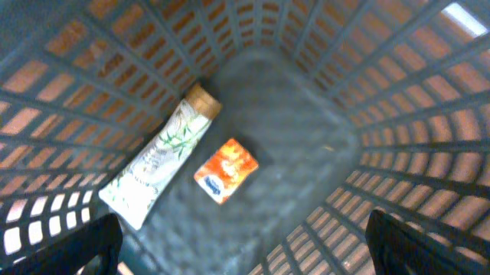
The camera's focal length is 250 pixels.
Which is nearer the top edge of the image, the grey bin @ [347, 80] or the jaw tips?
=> The grey bin @ [347, 80] is closer to the top edge than the jaw tips.
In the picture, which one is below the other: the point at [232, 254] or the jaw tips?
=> In the picture, the point at [232, 254] is below the jaw tips.
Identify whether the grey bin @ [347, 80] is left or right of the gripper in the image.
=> Easy: right.
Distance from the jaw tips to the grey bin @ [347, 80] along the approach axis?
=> The grey bin @ [347, 80]: 8.1 inches.
